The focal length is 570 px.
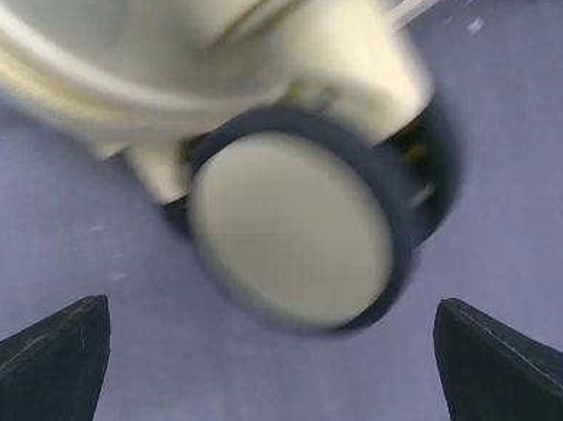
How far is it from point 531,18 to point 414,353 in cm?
25.2

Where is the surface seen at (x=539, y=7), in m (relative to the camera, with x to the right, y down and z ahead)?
(0.184, -0.144, 0.413)

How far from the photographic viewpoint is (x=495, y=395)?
0.345 ft

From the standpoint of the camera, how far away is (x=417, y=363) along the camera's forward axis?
0.35 meters

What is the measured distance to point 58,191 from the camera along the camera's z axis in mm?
275

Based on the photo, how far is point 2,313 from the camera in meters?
0.26

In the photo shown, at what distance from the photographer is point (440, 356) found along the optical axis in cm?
14.1

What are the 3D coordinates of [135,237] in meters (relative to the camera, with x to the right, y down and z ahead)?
(-0.074, 0.014, 0.288)

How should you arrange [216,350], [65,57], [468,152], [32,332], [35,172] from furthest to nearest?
[468,152], [216,350], [35,172], [65,57], [32,332]

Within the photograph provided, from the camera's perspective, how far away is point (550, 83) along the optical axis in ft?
1.36

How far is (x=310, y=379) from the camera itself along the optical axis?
0.32 meters

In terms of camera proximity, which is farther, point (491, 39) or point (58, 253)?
point (491, 39)

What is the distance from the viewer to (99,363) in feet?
0.46

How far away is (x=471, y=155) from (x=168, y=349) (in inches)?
9.09

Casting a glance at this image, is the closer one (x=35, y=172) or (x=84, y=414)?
(x=84, y=414)

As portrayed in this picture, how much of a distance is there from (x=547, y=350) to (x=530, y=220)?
1.051ft

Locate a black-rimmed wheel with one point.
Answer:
(293, 229)

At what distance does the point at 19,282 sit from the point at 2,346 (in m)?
0.17
